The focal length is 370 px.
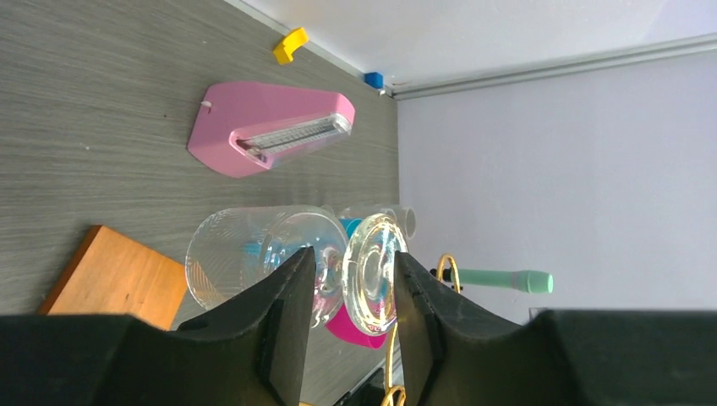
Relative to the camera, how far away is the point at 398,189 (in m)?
1.071

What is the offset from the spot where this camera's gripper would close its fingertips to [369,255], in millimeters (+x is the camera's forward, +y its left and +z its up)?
(14, -8, -5)

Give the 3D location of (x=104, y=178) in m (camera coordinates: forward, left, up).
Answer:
(0.368, 0.258, 0.025)

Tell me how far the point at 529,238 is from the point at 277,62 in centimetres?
75.0

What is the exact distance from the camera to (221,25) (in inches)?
19.80

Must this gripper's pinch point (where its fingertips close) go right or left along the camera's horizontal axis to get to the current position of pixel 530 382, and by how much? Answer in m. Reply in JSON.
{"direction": "right", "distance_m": 0.020}

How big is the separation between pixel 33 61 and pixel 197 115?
0.552 ft

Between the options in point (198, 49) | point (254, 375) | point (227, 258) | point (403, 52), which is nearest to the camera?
point (254, 375)

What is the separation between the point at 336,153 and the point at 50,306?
54.6cm

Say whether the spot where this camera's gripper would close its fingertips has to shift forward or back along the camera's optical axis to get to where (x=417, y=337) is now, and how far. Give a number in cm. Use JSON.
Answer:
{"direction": "back", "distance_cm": 7.4}

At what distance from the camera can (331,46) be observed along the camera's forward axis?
75.4cm

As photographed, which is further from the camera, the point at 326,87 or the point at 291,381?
the point at 326,87

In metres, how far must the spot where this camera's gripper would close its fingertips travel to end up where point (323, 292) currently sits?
0.023

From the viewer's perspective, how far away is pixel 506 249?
3.206ft

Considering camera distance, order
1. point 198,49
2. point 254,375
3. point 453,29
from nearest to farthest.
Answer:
point 254,375 < point 198,49 < point 453,29

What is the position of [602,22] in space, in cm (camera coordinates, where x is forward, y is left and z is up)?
(68.1, -45.9, 34.1)

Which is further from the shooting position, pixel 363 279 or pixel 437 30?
pixel 437 30

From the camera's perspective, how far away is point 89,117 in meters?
0.357

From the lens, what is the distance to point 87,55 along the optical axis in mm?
356

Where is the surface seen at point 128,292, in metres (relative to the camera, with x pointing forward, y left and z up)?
(0.368, 0.234, -0.090)

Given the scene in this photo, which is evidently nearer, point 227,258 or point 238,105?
point 227,258

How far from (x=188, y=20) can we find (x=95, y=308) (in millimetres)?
350

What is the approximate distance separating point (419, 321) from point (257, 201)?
20.35 inches

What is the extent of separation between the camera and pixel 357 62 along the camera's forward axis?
84.7cm

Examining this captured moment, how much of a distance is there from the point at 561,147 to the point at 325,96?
74.0cm

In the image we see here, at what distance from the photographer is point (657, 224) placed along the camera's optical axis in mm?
824

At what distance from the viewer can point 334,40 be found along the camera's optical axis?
72.5 cm
